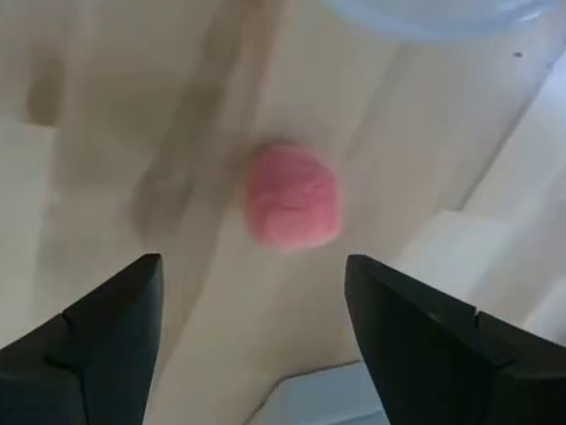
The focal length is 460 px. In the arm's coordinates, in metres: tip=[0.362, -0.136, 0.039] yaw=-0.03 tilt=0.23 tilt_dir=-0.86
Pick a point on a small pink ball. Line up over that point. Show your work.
Small pink ball: at (294, 197)
Going straight down, the gripper lands at: (236, 187)
Gap right in the picture: about 0.015 m
Gap up in the picture: about 0.003 m
Picture right, in the arm's axes = (cos(yaw), sin(yaw)) = (cos(-0.03), sin(-0.03)) = (1.000, -0.030)
Picture up, in the arm's axes = (-sin(yaw), cos(yaw)) = (0.030, 1.000)
Move = gap right * picture right + gap up * picture up = 0.015 * (1.000, -0.030) + 0.003 * (0.030, 1.000) = (0.015, 0.003) m
Target = tip + move = (0.362, -0.136) + (0.015, 0.003) = (0.377, -0.133) m
Distance to move = sqrt(0.015^2 + 0.003^2) = 0.015 m
Already lined up (within 0.02 m)? 0.015 < 0.02, so yes
